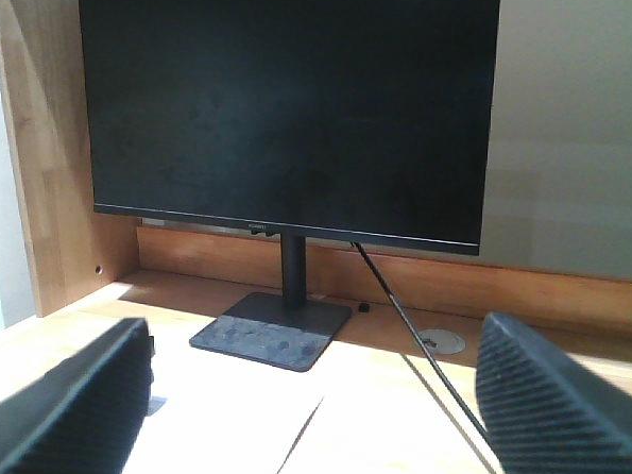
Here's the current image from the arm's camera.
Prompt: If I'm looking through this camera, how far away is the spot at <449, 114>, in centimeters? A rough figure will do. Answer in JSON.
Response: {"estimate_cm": 55}

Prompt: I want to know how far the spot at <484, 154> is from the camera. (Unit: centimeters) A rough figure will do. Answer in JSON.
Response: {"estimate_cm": 54}

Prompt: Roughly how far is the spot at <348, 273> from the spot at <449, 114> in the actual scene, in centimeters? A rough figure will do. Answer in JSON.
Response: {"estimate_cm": 35}

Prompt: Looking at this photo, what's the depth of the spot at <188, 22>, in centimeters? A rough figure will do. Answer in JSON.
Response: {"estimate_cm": 64}

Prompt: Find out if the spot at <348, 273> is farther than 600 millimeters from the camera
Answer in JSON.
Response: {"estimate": true}

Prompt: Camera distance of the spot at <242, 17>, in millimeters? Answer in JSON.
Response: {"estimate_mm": 608}

